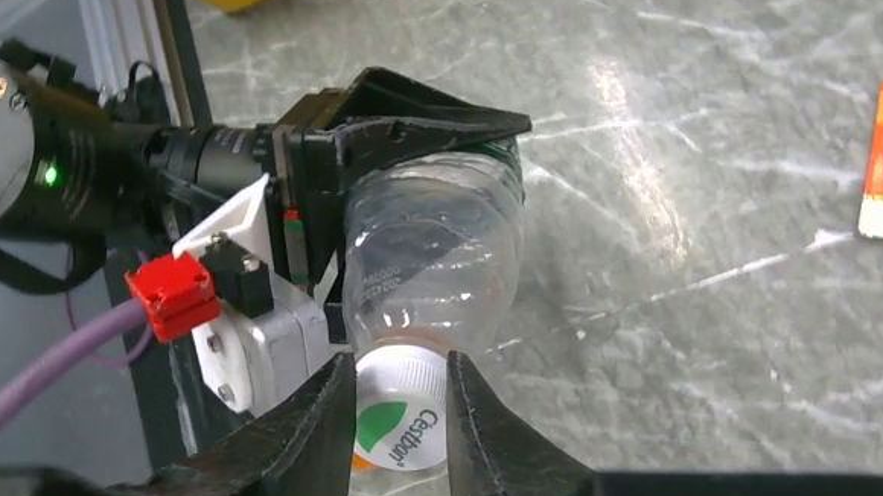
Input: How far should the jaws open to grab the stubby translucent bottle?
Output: ~54 millimetres
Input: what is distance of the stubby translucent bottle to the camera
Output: ~197 millimetres
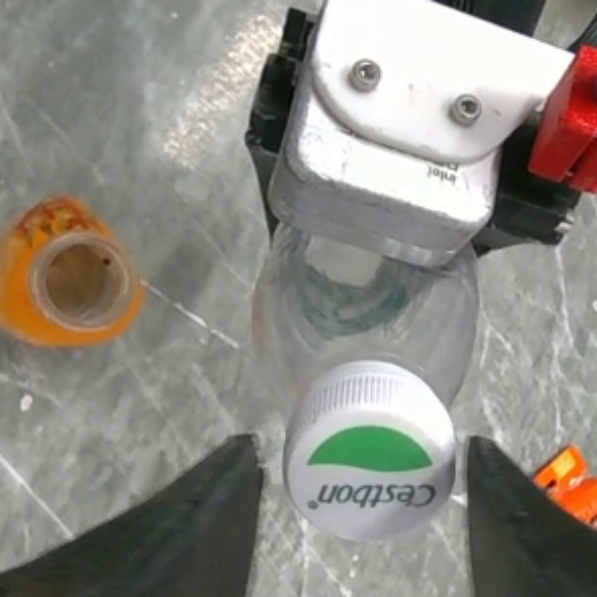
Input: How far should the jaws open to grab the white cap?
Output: ~31 millimetres
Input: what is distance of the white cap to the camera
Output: ~144 millimetres
